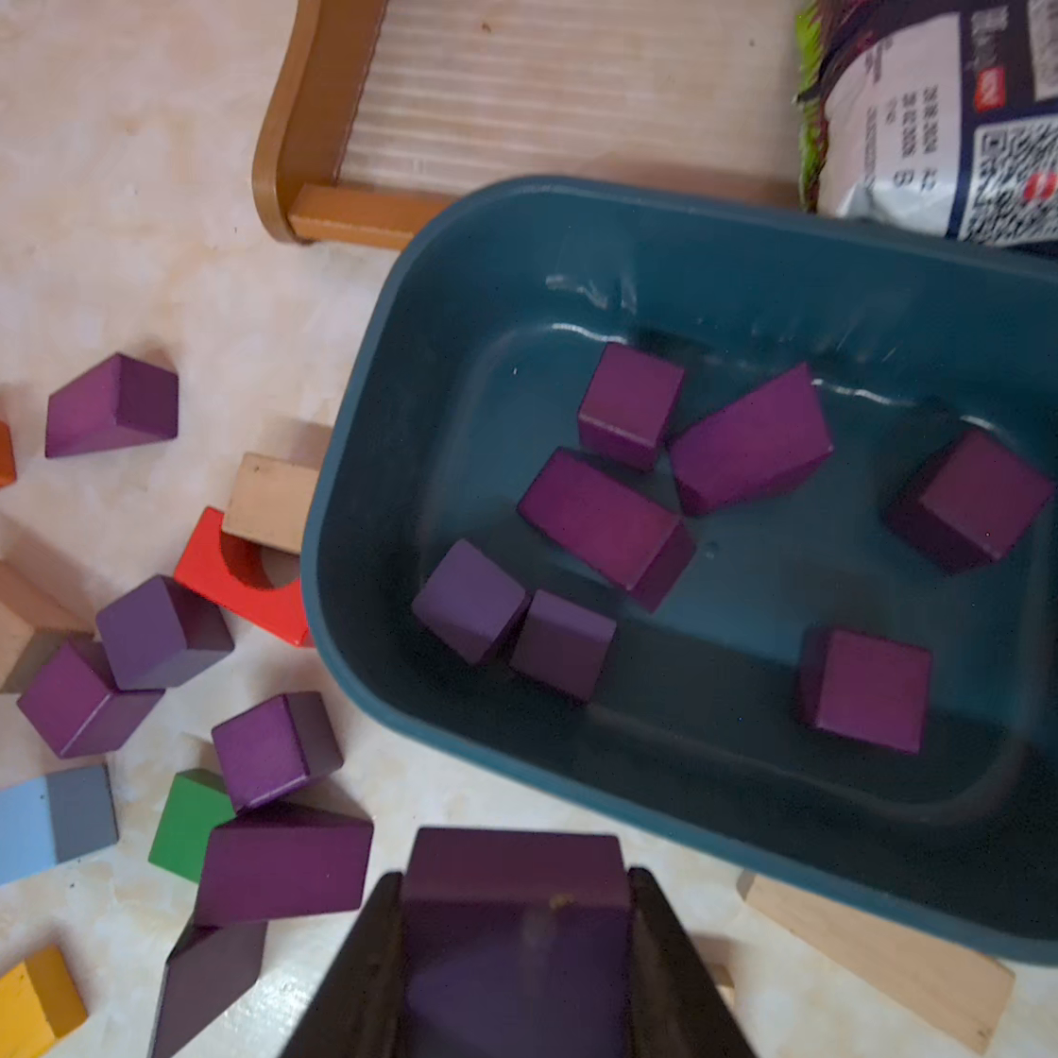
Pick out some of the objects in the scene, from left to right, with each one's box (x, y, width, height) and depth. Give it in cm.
- green block: [148, 769, 86, 113], 23.3 cm
- orange block: [174, 507, 139, 140], 23.1 cm
- natural wooden block: [223, 454, 96, 101], 23.3 cm

